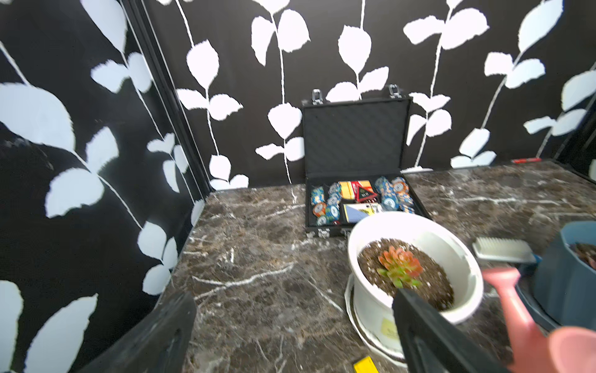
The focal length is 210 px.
Quick one: lateral offset from the jaws to the white pot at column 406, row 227? A rough figure will do. Tell me briefly.
Answer: For the white pot: 20 cm to the right.
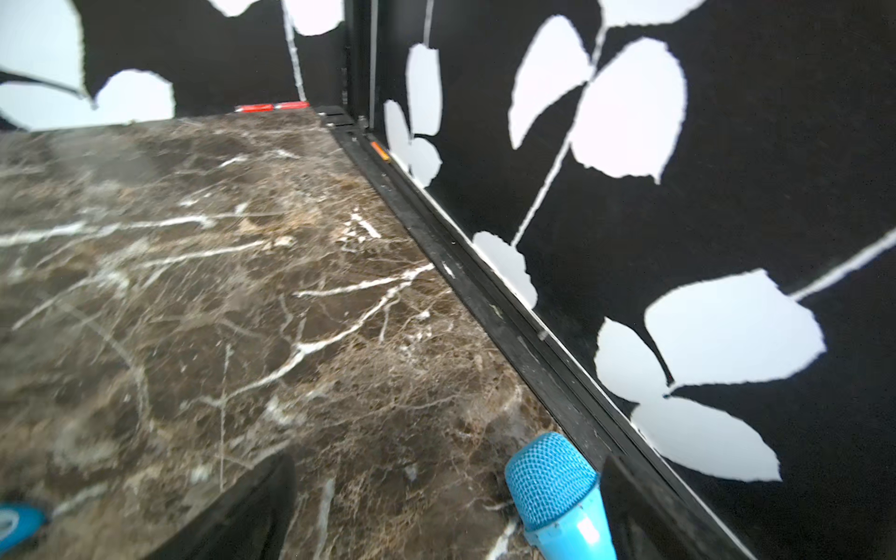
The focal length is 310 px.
Quick one: lateral offset from the jaws to the blue toy microphone at column 552, row 479? A rough figure will do. Reply in plain English.
Answer: For the blue toy microphone at column 552, row 479: 5 cm to the right.
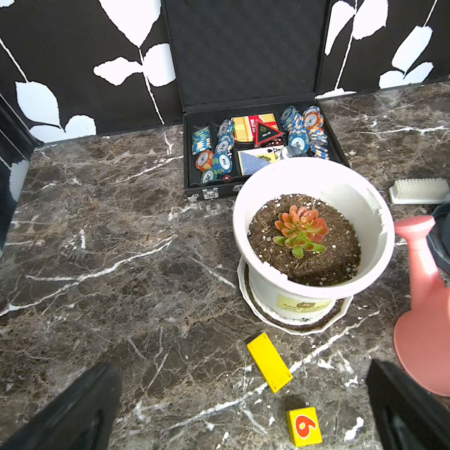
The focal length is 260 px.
Quick one: lateral offset from the jaws to the white brush? A rough figure will do. Tell me briefly.
Answer: For the white brush: 28 cm to the right.
